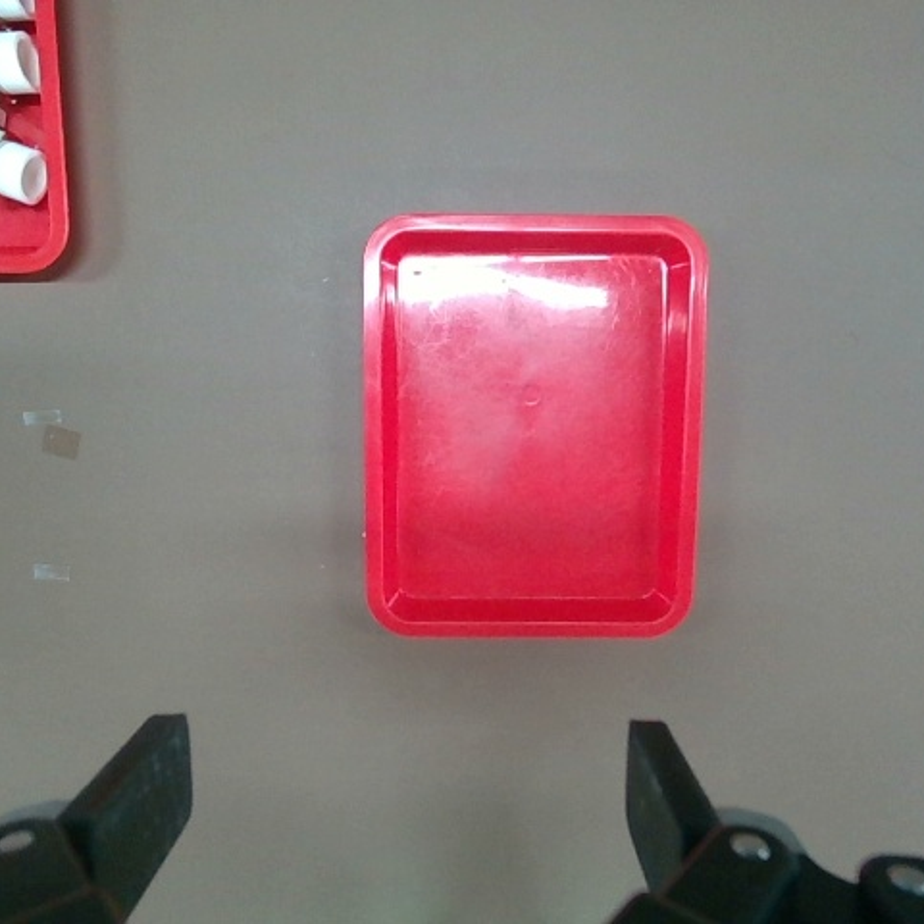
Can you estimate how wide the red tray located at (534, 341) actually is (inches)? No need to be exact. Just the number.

10

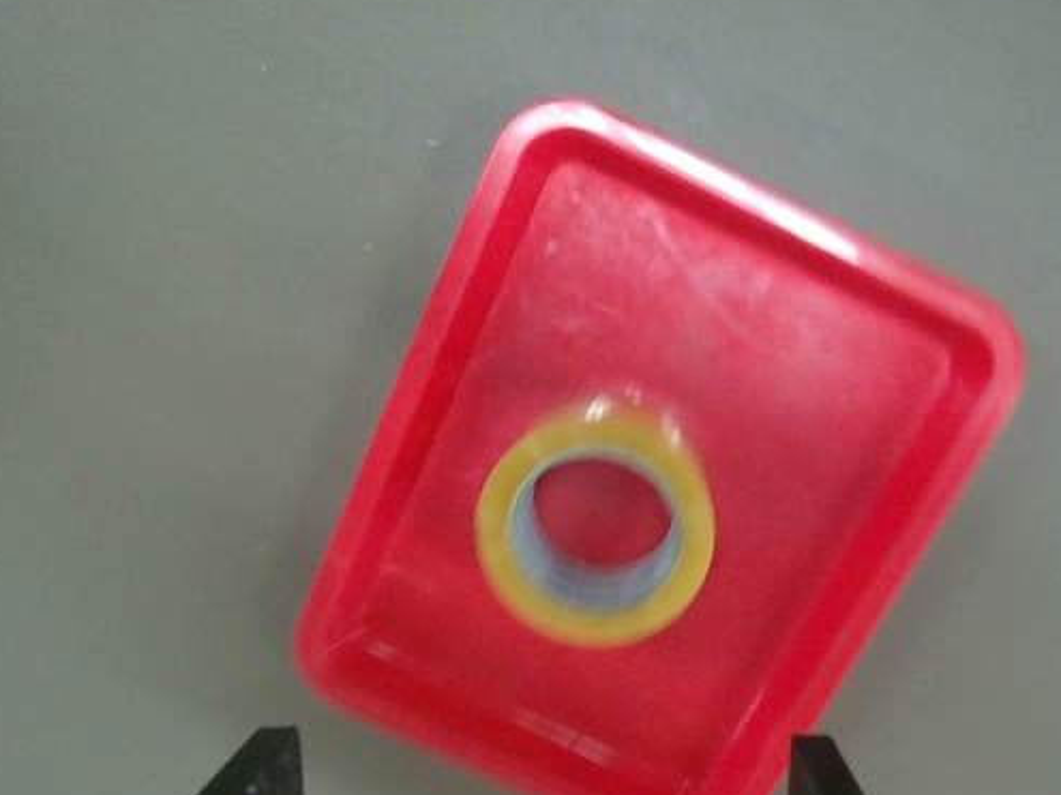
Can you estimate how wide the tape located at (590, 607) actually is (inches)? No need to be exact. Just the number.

5

